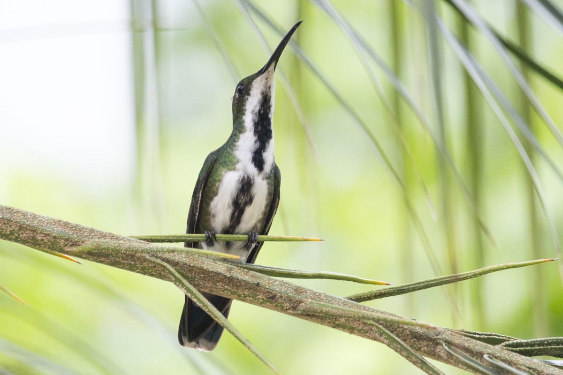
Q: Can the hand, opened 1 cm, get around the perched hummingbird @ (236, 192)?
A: no
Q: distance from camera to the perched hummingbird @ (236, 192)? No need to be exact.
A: about 28 cm
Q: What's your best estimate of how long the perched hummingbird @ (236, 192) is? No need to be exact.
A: about 11 cm
